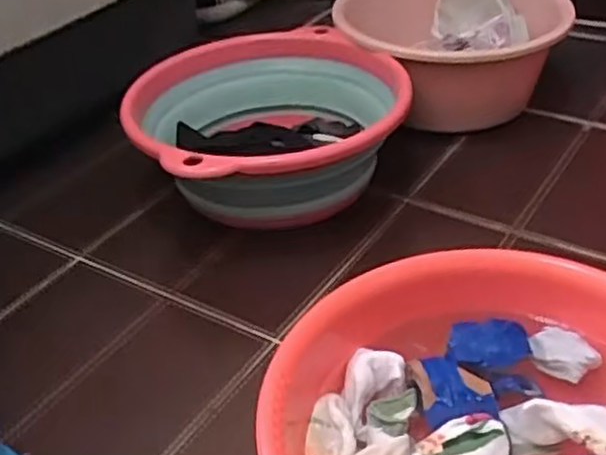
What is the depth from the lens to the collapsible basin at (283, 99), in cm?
92.8
